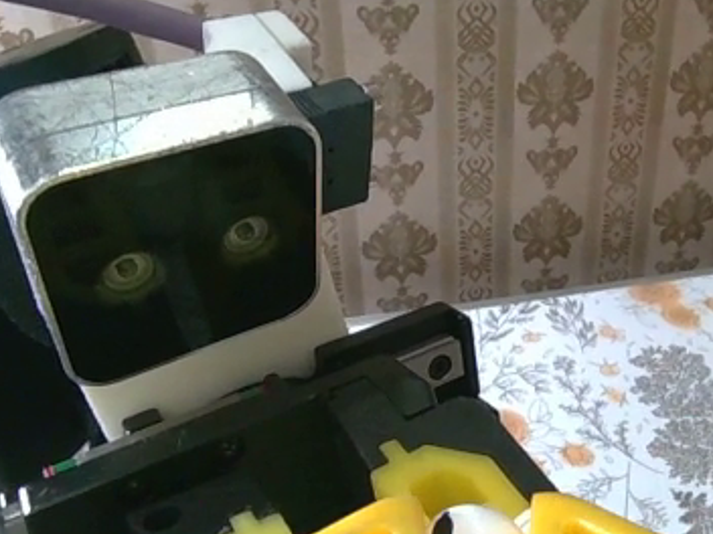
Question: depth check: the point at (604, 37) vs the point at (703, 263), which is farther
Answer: point at (703, 263)

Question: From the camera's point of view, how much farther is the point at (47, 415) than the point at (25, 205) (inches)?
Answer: 5.8

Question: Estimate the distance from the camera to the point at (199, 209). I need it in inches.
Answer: 4.5

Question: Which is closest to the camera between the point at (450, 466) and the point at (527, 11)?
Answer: point at (450, 466)

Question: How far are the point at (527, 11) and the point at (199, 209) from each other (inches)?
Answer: 22.5

